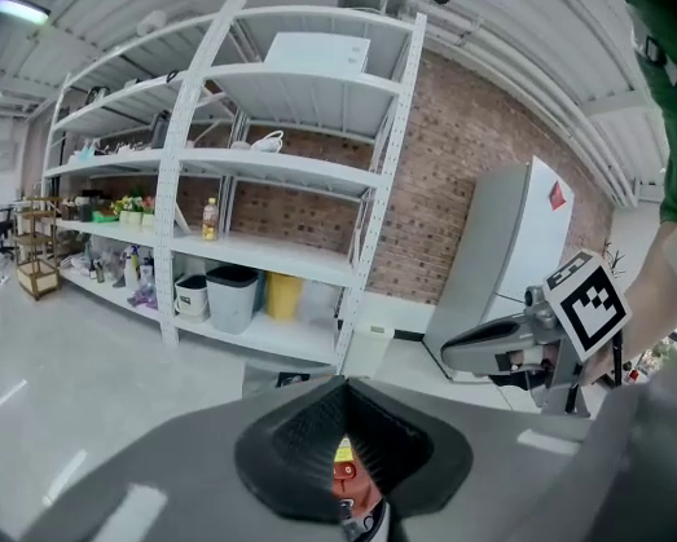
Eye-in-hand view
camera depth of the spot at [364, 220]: 1.4m
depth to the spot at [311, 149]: 1.3m
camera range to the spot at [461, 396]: 1.0m
